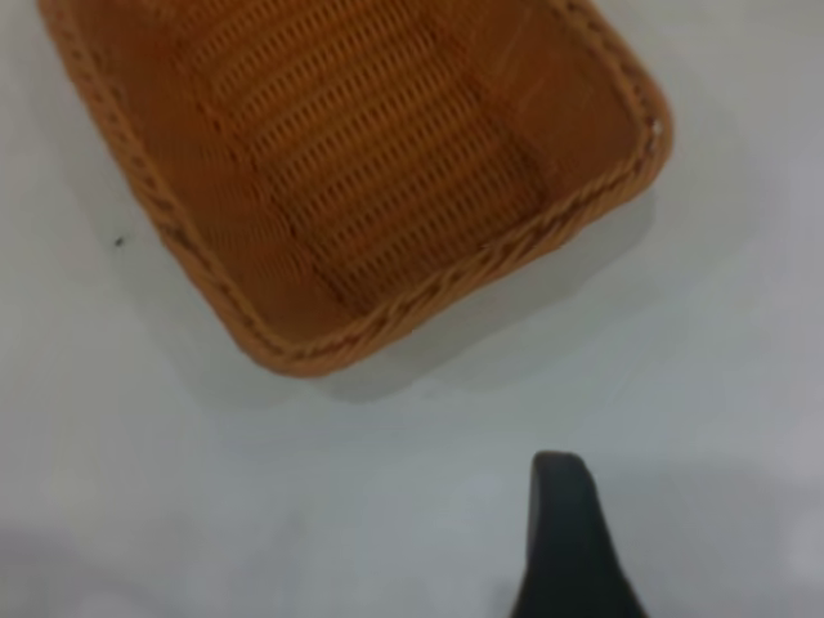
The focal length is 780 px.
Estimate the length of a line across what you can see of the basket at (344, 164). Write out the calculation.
Physical size ≈ 20.6 cm
Edge pixels: (133, 187), (644, 187)
Size in pixels = 644 - 133 = 511 px
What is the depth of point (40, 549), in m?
0.388
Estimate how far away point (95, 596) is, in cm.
37.9
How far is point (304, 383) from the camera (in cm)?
39.1
